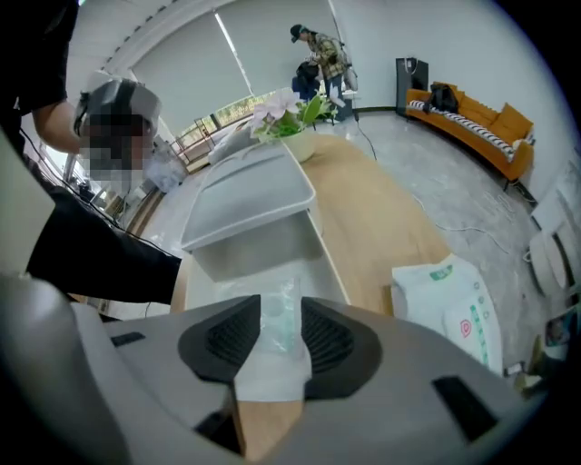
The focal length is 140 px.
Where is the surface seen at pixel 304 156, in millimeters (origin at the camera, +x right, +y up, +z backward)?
(61, 211, -353)

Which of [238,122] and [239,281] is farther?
[238,122]

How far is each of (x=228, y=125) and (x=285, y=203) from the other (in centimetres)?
274.3

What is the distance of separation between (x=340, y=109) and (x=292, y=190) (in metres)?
2.455

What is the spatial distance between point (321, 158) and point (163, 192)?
3056 mm

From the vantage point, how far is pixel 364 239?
0.185 m

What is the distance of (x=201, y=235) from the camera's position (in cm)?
16.9

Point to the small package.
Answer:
(277, 327)

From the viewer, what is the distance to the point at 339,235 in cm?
20.3

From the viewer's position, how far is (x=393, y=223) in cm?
18.1

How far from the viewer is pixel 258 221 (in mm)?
151

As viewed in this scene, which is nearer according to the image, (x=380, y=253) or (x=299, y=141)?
(x=380, y=253)

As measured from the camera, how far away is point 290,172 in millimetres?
196

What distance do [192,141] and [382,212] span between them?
3.036m

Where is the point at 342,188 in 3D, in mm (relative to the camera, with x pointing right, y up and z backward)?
(121, 88, -258)

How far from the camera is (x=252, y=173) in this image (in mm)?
225

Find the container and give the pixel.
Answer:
(260, 247)

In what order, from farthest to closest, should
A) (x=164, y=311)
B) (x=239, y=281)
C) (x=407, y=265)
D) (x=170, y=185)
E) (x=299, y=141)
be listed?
(x=170, y=185), (x=164, y=311), (x=299, y=141), (x=239, y=281), (x=407, y=265)

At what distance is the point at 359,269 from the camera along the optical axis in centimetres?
16.5
